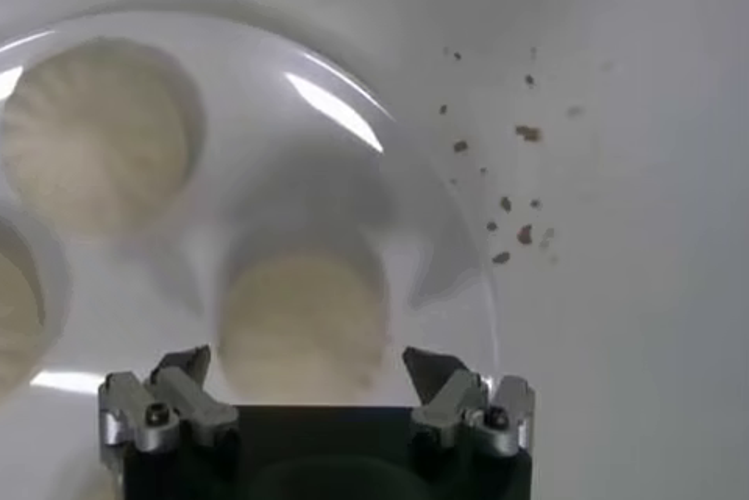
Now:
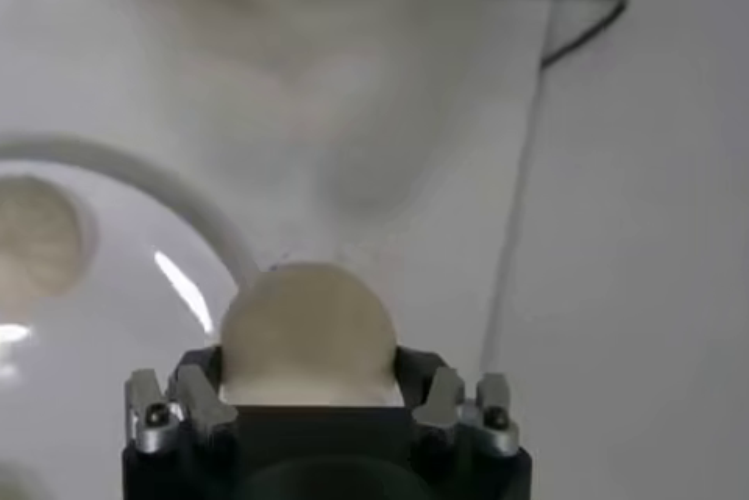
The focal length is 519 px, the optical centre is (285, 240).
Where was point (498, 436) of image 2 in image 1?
on the gripper
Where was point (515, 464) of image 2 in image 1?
on the gripper
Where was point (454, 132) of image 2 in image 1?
out of view
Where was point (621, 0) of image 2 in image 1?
out of view
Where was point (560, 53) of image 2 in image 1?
out of view
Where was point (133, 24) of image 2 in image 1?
out of view
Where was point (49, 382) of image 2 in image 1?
[190, 321]
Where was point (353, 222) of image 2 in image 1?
[543, 25]
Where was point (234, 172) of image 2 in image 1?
out of view
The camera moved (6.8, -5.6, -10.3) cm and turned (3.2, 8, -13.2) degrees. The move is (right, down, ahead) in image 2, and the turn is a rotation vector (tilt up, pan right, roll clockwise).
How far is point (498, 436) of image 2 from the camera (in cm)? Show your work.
Match in image 1: it moves with the camera, so can't triangulate
Estimated depth ~ 14.8 cm
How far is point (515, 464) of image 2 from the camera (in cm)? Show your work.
Match in image 1: it moves with the camera, so can't triangulate
Estimated depth ~ 14.6 cm
